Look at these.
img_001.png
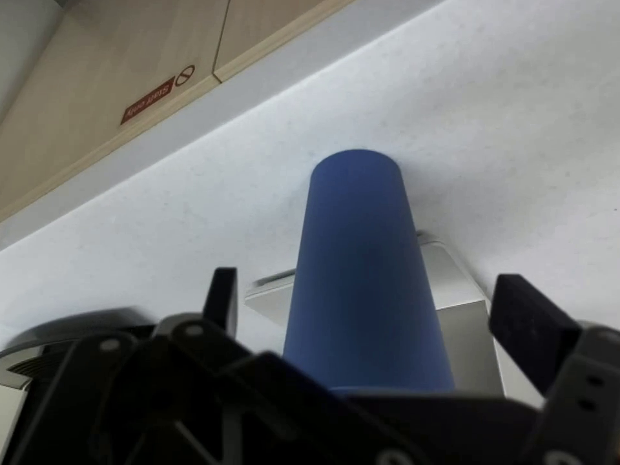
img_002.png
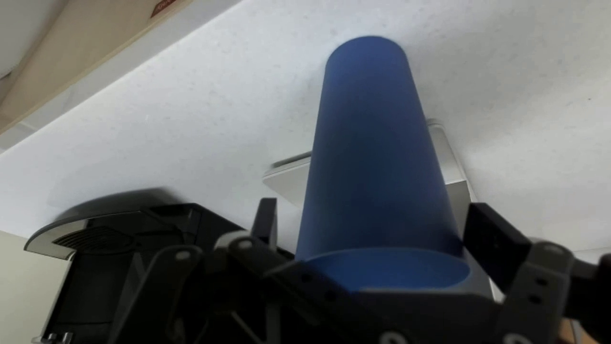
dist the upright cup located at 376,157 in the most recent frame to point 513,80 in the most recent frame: 6.5 in.
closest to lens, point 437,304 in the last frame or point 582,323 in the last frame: Point 437,304 in the last frame.
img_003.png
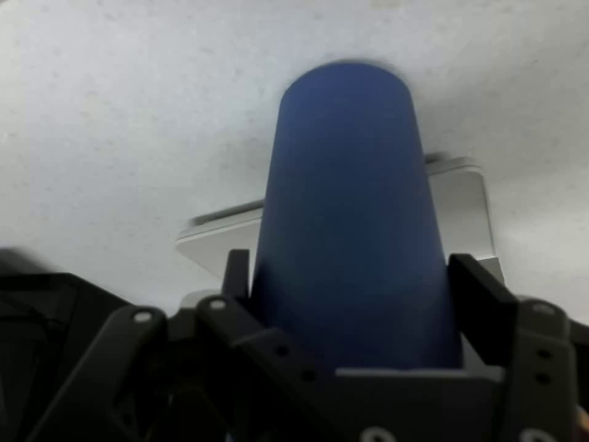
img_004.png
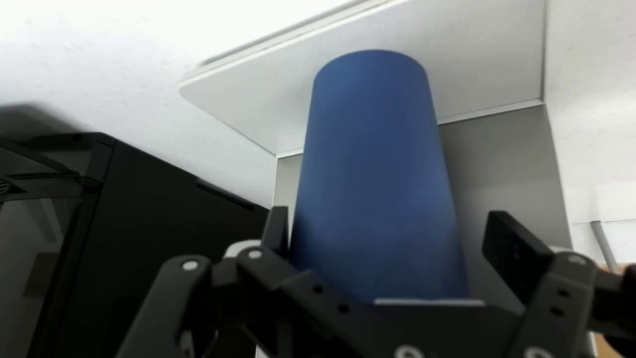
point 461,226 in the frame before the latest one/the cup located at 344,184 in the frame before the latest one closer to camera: The cup located at 344,184 in the frame before the latest one.
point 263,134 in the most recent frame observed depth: 9.5 in.
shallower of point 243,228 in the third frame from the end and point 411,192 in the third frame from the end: Point 411,192 in the third frame from the end.
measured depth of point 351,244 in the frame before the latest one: 5.5 in.
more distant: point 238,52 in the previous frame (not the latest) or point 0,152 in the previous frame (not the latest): Point 0,152 in the previous frame (not the latest).
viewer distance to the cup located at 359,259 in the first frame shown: 9.3 in.
